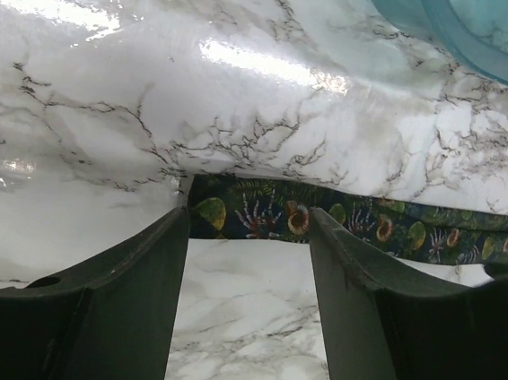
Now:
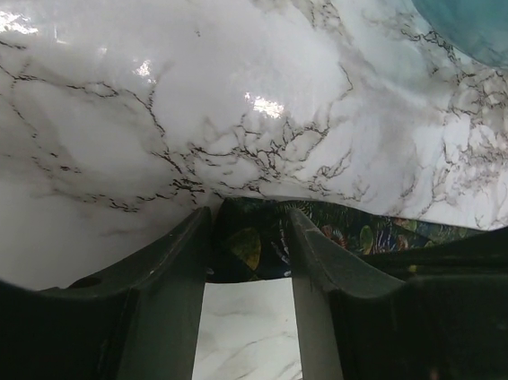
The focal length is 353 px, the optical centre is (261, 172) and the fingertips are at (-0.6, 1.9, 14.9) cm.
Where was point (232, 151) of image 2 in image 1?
[208, 145]
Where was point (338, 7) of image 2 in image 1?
[301, 21]
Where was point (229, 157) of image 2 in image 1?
[206, 150]
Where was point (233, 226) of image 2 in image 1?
[201, 196]
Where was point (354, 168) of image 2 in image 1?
[329, 156]
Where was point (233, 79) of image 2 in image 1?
[205, 90]
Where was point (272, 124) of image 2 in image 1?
[243, 123]
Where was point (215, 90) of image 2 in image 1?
[190, 100]
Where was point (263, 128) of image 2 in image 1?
[234, 127]
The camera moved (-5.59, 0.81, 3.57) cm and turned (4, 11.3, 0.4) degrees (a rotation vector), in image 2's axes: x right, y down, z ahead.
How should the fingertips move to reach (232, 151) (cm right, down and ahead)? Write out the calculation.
Same point in image 1: (208, 145)
Lens distortion: small
Without the rotation = (208, 145) rotated by (-4, -11.3, -0.4) degrees = (134, 170)
Disparity in x = 134 - 232 = -98 px
Pixels from centre = 134 - 261 = -127 px
Depth = (focal length * move right - pixels from centre * move ahead) / disparity = (353 * (-5.59) - (-127) * 3.57) / (-98) = (-1973.27 - (-453.39)) / (-98) = -1519.88 / (-98) = 15.5 cm
Right of the camera = (x - centre x) * depth / focal length = (232 - 261) * 15.5 / 353 = -1.3 cm
Down from the camera = (y - centre y) * depth / focal length = (151 - 172) * 15.5 / 353 = -0.9 cm
Offset = (right, down, depth) - fingertips = (-1.3, -0.9, 15.5) - (-0.6, 1.9, 14.9) = (-0.7, -2.8, 0.6) cm
Is that point where the fingertips would close? no
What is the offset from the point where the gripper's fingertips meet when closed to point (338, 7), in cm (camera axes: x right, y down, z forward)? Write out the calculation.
Same point in image 1: (301, 21)
Lens distortion: small
Without the rotation = (301, 21) rotated by (-4, -11.3, -0.4) degrees = (230, 50)
Disparity in x = 230 - 338 = -108 px
Pixels from centre = 230 - 261 = -31 px
Depth = (focal length * move right - pixels from centre * move ahead) / disparity = (353 * (-5.59) - (-31) * 3.57) / (-108) = (-1973.27 - (-110.67)) / (-108) = -1862.6 / (-108) = 17.2 cm
Right of the camera = (x - centre x) * depth / focal length = (338 - 261) * 17.2 / 353 = 3.8 cm
Down from the camera = (y - centre y) * depth / focal length = (7 - 172) * 17.2 / 353 = -8.0 cm
Offset = (right, down, depth) - fingertips = (3.8, -8.0, 17.2) - (-0.6, 1.9, 14.9) = (4.4, -9.9, 2.3) cm
Is that point where the fingertips would close? no
